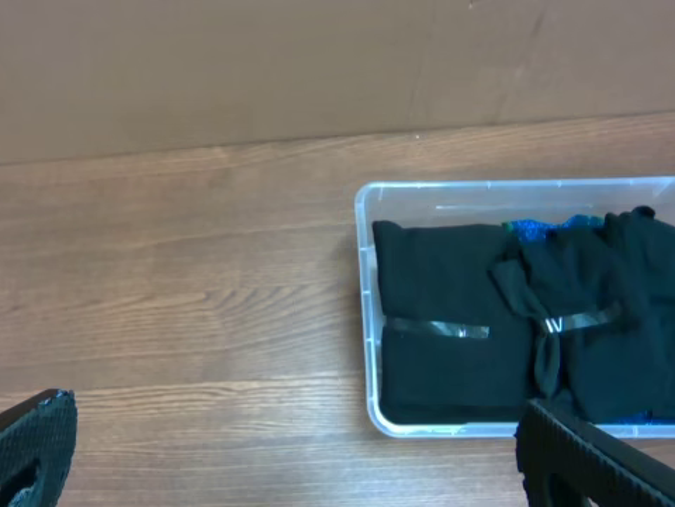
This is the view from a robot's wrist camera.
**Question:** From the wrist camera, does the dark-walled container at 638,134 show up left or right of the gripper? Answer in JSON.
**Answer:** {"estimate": null}

**Question:** Relative to the hand, does the container at 366,317 fall on the left or right? Answer in JSON.
**Answer:** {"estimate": "right"}

